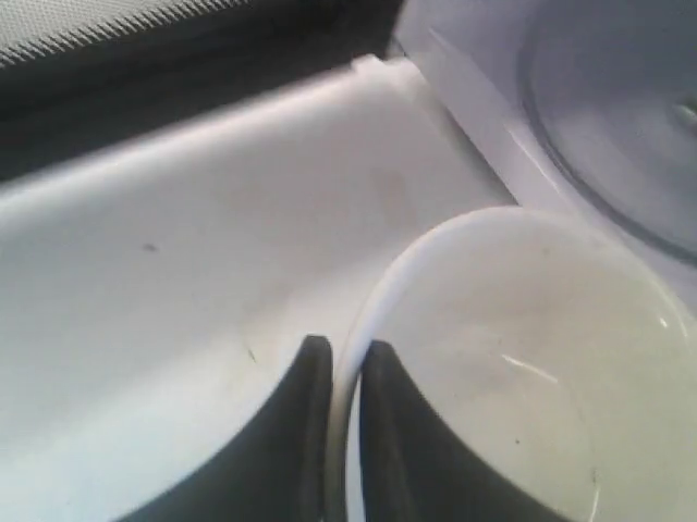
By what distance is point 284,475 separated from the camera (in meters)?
0.067

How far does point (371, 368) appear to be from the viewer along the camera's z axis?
0.101 metres

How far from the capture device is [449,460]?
7.3 cm

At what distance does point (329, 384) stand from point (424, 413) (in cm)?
1.8

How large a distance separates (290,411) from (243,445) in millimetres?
11

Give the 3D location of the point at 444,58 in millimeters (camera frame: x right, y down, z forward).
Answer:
(55, -102, 304)

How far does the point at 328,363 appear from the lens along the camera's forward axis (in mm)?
103

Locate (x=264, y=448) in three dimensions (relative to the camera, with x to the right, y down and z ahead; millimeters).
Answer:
(-11, 29, 74)

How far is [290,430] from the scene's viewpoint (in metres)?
0.079

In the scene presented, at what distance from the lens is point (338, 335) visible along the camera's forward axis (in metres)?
0.274

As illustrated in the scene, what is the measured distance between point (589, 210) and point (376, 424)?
7.88 inches

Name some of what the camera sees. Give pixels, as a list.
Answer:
- cream-white bowl (522, 370)
- turntable (621, 120)

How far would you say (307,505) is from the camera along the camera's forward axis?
6.1 cm

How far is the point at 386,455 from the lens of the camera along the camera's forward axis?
74 millimetres
